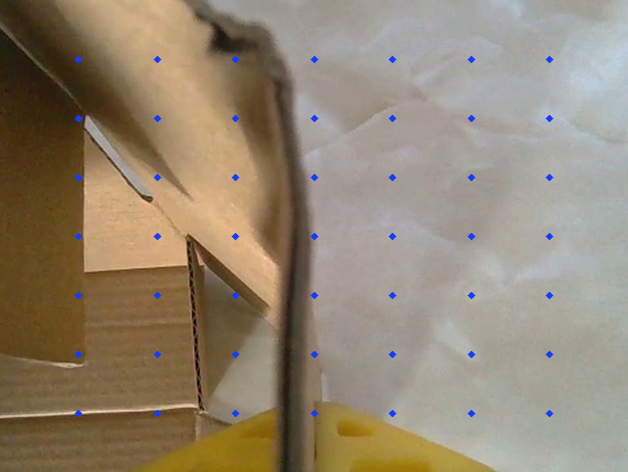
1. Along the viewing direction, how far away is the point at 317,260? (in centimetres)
17.8
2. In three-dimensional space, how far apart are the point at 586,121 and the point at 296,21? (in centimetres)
11.7
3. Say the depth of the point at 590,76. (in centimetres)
18.2
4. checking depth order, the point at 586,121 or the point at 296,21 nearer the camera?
point at 586,121
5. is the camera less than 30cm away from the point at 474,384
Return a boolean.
True
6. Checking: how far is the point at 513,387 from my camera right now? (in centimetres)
15.5
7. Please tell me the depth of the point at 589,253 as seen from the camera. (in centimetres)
16.4
